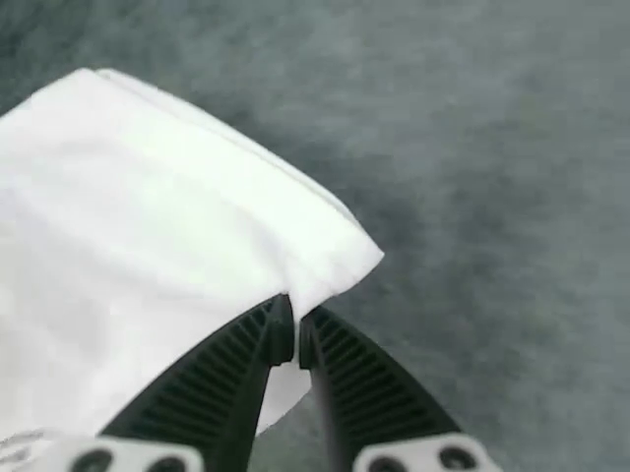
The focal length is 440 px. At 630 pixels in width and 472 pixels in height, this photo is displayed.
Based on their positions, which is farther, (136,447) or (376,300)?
(376,300)

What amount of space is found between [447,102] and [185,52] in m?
0.111

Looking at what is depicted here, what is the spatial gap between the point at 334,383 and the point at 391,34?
0.148m

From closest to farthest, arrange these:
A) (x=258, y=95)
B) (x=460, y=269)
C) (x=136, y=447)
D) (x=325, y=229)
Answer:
(x=136, y=447) < (x=325, y=229) < (x=258, y=95) < (x=460, y=269)

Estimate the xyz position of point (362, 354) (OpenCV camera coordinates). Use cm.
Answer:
(0.9, 2.8, 10.6)

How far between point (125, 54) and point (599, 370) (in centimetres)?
26.7

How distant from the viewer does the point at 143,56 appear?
0.548ft

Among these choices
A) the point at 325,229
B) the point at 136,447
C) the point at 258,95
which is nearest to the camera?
the point at 136,447

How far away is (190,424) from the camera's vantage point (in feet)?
0.272

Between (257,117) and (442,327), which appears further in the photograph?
(442,327)

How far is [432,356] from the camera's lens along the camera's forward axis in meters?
0.212

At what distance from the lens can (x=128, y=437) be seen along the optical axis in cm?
7.7

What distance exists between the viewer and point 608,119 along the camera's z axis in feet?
0.699

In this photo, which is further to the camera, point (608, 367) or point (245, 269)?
point (608, 367)

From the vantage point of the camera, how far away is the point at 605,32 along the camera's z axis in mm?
205

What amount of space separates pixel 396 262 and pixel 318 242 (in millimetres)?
63

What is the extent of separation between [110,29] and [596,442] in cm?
30.1

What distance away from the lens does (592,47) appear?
8.07 inches

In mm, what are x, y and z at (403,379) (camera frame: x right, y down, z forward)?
(17, 31, 97)

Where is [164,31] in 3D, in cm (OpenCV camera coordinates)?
(-6.0, -7.7, 16.7)

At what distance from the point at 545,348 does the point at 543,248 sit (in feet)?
0.170

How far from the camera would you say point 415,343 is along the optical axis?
20.9 cm

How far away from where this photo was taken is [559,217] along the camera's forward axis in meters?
0.216
